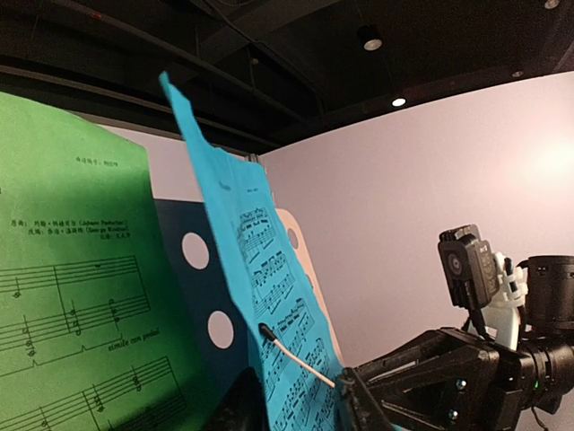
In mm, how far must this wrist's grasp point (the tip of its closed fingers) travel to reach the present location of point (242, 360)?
63

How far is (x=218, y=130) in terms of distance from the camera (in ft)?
10.506

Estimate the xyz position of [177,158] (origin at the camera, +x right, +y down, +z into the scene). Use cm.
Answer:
(-23.7, -13.3, 56.9)

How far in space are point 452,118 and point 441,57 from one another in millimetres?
2745

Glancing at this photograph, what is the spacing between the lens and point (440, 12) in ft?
6.258

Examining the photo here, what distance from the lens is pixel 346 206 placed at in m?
0.717

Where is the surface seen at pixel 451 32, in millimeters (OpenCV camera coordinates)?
(1449, -1771, 2150)

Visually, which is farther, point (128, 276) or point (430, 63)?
point (430, 63)

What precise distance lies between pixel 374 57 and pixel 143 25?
2160 millimetres

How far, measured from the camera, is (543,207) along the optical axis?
502 millimetres

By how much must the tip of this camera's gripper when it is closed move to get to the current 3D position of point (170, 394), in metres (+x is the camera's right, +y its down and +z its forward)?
(-0.050, 0.013, 0.006)

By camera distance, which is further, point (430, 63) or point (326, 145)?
point (430, 63)

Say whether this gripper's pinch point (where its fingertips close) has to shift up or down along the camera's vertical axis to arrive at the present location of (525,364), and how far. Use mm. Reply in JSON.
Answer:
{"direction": "down", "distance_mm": 27}

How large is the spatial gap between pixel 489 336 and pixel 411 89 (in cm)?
370.5

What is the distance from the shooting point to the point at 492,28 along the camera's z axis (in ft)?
6.439

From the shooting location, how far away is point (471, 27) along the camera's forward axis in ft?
6.604

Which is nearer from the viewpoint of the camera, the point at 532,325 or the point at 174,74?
the point at 532,325

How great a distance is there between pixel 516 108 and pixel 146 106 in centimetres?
271.4

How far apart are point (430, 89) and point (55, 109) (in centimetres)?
378.9

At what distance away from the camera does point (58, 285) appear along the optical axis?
0.252 feet

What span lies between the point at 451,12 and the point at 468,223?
2.398 m

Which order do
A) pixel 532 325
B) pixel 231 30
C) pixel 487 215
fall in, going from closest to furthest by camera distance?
1. pixel 532 325
2. pixel 487 215
3. pixel 231 30

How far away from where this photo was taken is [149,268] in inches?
4.47

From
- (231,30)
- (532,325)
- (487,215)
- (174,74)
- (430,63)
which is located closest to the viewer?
(532,325)

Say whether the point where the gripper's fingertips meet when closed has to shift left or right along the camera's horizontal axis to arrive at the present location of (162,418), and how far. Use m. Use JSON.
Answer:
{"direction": "left", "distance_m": 0.051}

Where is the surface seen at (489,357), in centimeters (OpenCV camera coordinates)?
(11.2, 7.7, 13.9)

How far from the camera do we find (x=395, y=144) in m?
0.655
